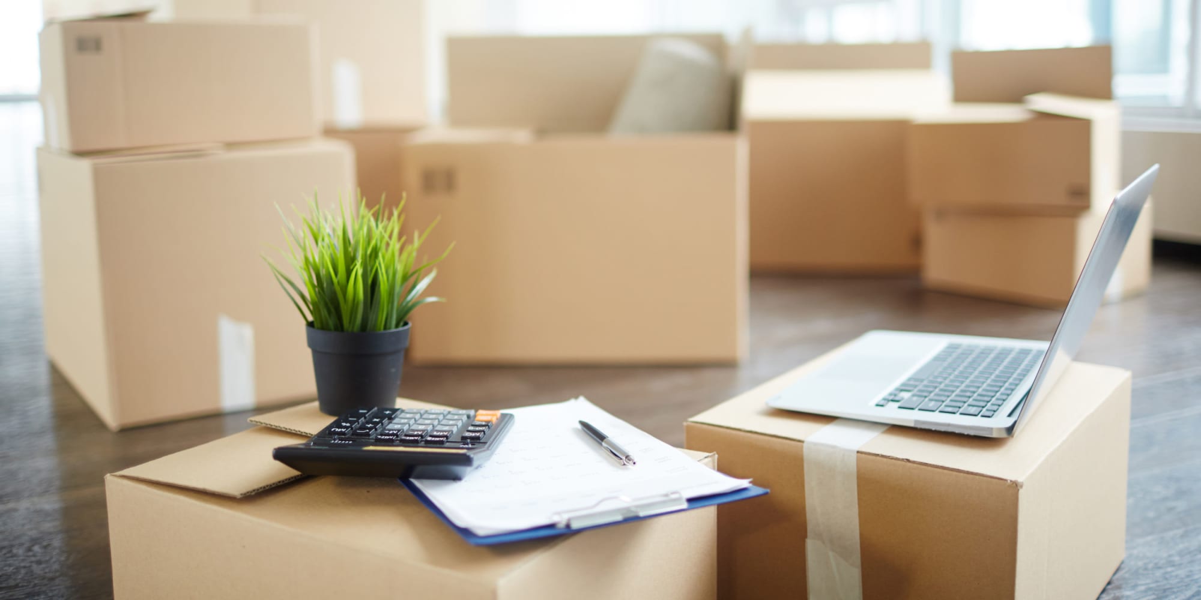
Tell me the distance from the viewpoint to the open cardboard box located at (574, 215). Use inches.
85.7 inches.
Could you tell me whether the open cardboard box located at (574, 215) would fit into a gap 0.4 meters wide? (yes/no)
No.
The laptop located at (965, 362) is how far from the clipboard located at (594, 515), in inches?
17.9 inches.
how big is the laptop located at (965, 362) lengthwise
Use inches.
14.4 inches.
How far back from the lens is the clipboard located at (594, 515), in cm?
98.8 centimeters.
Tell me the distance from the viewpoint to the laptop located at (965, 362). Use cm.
130.4 centimeters.
